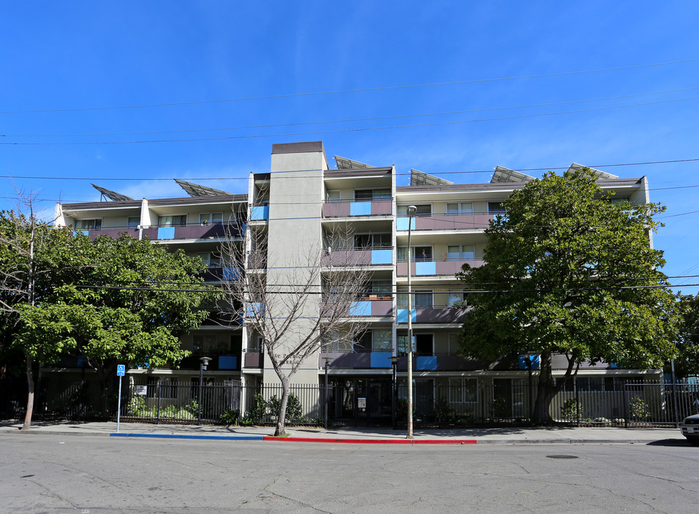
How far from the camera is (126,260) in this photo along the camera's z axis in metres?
27.4

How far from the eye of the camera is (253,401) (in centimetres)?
2923

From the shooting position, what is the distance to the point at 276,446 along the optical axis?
1880 cm

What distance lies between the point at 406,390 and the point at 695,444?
15218mm

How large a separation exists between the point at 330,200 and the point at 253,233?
5105 mm

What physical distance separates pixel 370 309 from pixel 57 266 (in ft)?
52.6

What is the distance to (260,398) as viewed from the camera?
27812 millimetres

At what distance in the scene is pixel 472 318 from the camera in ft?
81.3

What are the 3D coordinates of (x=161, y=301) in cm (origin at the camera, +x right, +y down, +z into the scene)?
(-952, 226, 2747)

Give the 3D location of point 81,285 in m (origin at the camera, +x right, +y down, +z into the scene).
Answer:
(-13.10, 1.38, 26.50)

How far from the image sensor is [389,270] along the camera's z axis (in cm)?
3122

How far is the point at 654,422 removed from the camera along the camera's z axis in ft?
89.5

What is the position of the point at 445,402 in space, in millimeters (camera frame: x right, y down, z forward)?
(5064, 7670, 28453)

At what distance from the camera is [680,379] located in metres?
32.2

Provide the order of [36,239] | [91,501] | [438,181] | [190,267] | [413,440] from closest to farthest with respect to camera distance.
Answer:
[91,501]
[413,440]
[36,239]
[190,267]
[438,181]

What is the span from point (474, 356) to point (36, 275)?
21.2 metres

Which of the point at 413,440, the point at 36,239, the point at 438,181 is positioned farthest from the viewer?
the point at 438,181

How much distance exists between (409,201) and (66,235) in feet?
65.4

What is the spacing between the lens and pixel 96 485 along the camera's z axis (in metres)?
10.4

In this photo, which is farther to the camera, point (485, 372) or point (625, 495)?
point (485, 372)

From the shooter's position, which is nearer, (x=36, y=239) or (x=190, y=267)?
(x=36, y=239)

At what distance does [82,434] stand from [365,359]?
1440 cm

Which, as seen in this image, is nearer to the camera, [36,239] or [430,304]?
[36,239]
